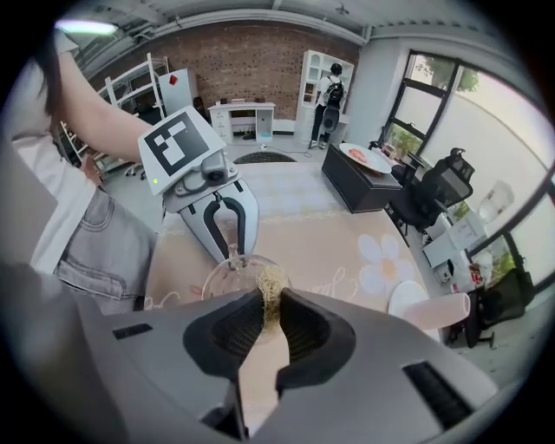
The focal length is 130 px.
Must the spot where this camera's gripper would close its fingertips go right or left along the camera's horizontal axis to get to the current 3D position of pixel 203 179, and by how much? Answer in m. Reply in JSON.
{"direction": "left", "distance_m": 0.075}

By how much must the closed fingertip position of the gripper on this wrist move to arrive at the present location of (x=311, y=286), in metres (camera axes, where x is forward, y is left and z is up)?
(0.097, -0.070, -0.051)

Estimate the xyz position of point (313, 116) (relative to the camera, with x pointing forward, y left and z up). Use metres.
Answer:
(2.052, -0.762, 2.089)

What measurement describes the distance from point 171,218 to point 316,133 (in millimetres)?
2999

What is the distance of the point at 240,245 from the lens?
16.8 centimetres

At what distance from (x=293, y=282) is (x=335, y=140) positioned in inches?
137.43

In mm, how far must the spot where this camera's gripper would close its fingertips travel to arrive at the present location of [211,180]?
128

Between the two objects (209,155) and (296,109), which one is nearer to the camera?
(209,155)

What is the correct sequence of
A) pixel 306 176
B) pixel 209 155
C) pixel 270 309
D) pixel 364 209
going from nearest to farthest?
pixel 270 309, pixel 209 155, pixel 364 209, pixel 306 176

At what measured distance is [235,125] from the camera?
232.3cm

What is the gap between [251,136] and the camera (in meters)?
2.497

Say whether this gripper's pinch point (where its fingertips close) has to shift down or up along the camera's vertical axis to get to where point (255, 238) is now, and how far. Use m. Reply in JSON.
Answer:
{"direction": "up", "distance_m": 0.034}

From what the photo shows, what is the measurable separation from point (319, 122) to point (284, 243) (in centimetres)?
293.5

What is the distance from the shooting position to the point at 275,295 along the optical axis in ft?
0.341

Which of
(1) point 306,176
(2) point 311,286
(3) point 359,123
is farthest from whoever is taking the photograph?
(3) point 359,123

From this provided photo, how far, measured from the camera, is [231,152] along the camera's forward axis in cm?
215.3

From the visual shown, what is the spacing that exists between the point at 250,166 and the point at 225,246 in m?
0.324

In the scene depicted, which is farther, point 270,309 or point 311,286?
point 311,286

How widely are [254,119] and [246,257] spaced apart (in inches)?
122.10

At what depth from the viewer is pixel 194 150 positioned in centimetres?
11.7

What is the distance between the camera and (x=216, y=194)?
157 millimetres

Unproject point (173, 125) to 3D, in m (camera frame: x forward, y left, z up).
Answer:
(0.099, 0.108, 0.106)

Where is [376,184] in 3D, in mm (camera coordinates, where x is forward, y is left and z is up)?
(235, -223, 88)

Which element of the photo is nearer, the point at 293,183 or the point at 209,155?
the point at 209,155

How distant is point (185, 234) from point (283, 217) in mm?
214

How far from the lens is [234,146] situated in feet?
7.585

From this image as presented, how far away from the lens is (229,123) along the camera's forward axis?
206.5 centimetres
